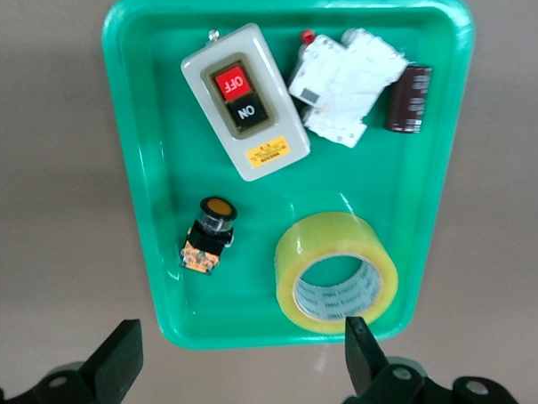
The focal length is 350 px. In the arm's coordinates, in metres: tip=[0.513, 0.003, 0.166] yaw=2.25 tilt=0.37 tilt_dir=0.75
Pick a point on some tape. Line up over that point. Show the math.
Tape: at (322, 237)
Spot straight below the gripper: (249, 181)
Offset right in the image ≈ 0.063 m
Offset up in the image ≈ -0.040 m
Image right, in the arm's axes = (cos(yaw), sin(yaw)) = (cos(2.25), sin(2.25)) = (-0.628, 0.778)
Image up, in the arm's axes = (-sin(yaw), cos(yaw)) = (-0.778, -0.628)
Move = offset right × image right + offset up × image up = 0.063 × (-0.628, 0.778) + (-0.040) × (-0.778, -0.628) = (-0.008, 0.074) m
Goal = tip + move = (0.513, 0.003) + (-0.008, 0.074) = (0.505, 0.077) m
Distance to move = √((-0.008)² + 0.074²) = 0.074 m
Lined up before moving (within 0.02 m)? 0.074 ≥ 0.02, so no
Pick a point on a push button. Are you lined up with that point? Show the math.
Push button: at (247, 110)
Spot straight below the gripper: (249, 181)
Offset right in the image ≈ 0.002 m
Offset up in the image ≈ 0.076 m
Image right, in the arm's axes = (cos(yaw), sin(yaw)) = (cos(2.25), sin(2.25)) = (-0.628, 0.778)
Image up, in the arm's axes = (-sin(yaw), cos(yaw)) = (-0.778, -0.628)
Move = offset right × image right + offset up × image up = 0.002 × (-0.628, 0.778) + 0.076 × (-0.778, -0.628) = (-0.060, -0.046) m
Goal = tip + move = (0.513, 0.003) + (-0.060, -0.046) = (0.453, -0.043) m
Distance to move = √((-0.060)² + (-0.046)²) = 0.076 m
Lined up (within 0.02 m)? 0.076 ≥ 0.02, so no
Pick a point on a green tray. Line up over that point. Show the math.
Green tray: at (387, 181)
Spot straight below the gripper: (249, 181)
Offset right in the image ≈ 0.128 m
Offset up in the image ≈ -0.004 m
Image right, in the arm's axes = (cos(yaw), sin(yaw)) = (cos(2.25), sin(2.25)) = (-0.628, 0.778)
Image up, in the arm's axes = (-sin(yaw), cos(yaw)) = (-0.778, -0.628)
Move = offset right × image right + offset up × image up = 0.128 × (-0.628, 0.778) + (-0.004) × (-0.778, -0.628) = (-0.077, 0.102) m
Goal = tip + move = (0.513, 0.003) + (-0.077, 0.102) = (0.436, 0.105) m
Distance to move = √((-0.077)² + 0.102²) = 0.128 m
Lined up before moving (within 0.02 m)? 0.128 ≥ 0.02, so no
